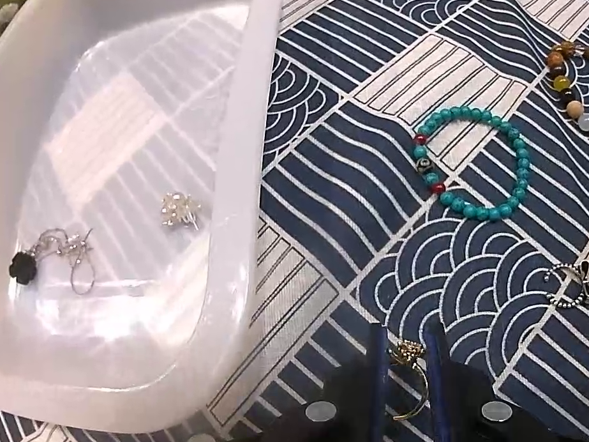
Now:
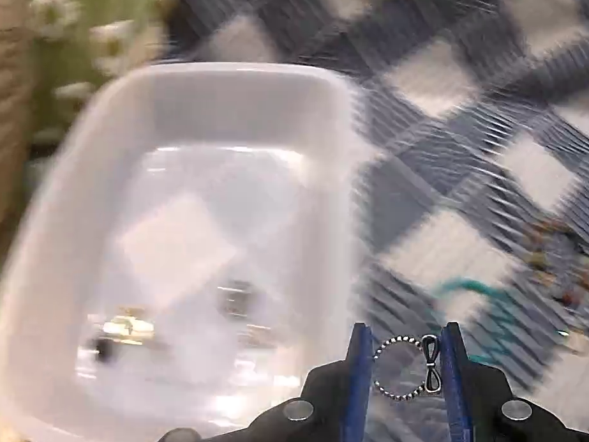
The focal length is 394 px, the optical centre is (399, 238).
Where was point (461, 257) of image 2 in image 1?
[458, 86]
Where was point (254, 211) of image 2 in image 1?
[192, 74]
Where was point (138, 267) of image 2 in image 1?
[66, 169]
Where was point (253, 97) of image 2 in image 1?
out of view
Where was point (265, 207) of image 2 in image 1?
[205, 67]
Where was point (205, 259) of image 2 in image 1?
[134, 138]
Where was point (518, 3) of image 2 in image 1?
out of view
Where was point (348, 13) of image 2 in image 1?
out of view
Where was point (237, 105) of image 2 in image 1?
out of view
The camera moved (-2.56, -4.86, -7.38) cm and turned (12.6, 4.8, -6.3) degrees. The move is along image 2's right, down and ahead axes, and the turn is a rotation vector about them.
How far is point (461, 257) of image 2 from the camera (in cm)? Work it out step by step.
Same point in image 1: (458, 86)
Lens distortion: too large to triangulate
Estimated depth ≈ 29.7 cm
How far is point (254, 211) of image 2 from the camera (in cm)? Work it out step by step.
Same point in image 1: (192, 74)
Lens distortion: too large to triangulate
Estimated depth ≈ 28.3 cm
